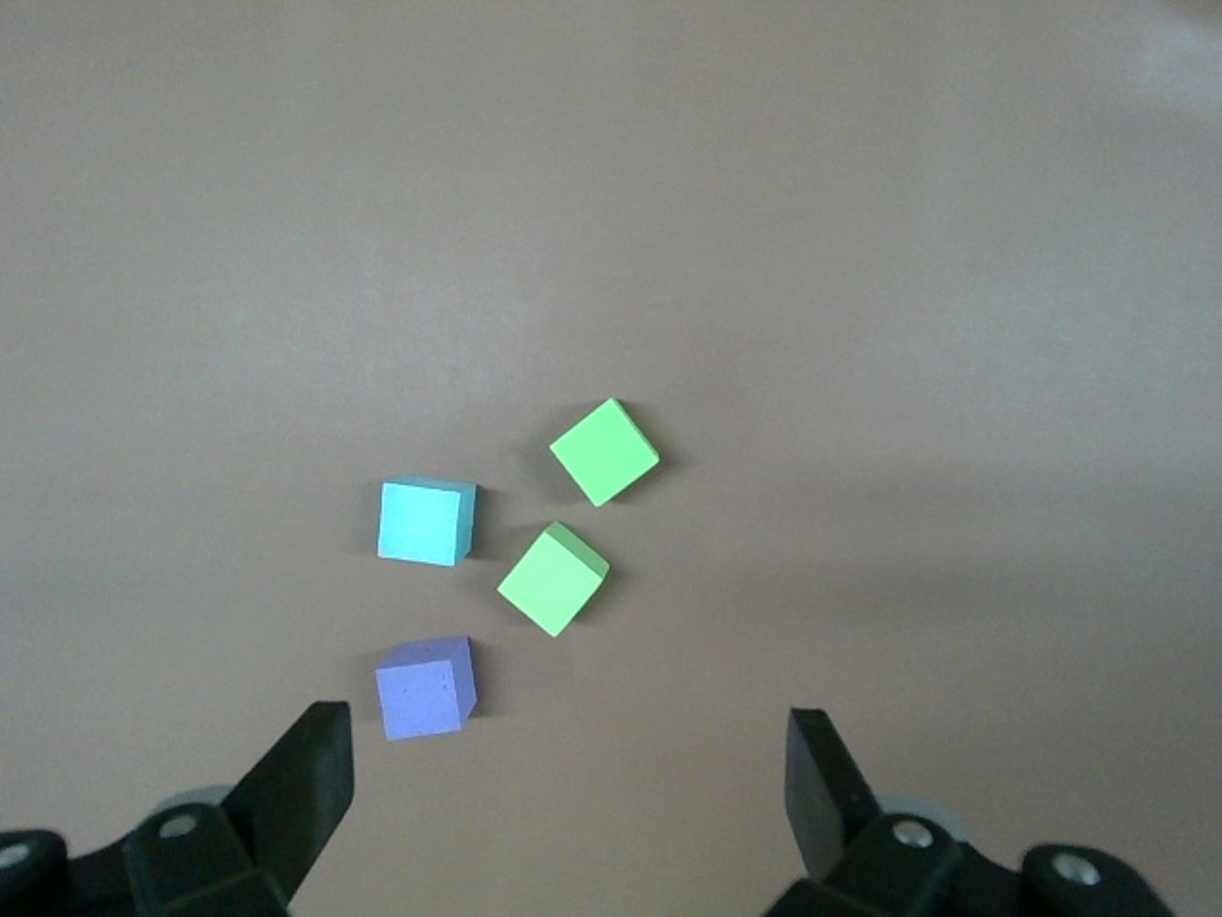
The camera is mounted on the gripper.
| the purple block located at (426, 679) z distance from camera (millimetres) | 584 |
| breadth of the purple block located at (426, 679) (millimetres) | 72 |
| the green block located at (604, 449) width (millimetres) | 61 |
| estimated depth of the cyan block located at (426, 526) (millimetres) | 571 |
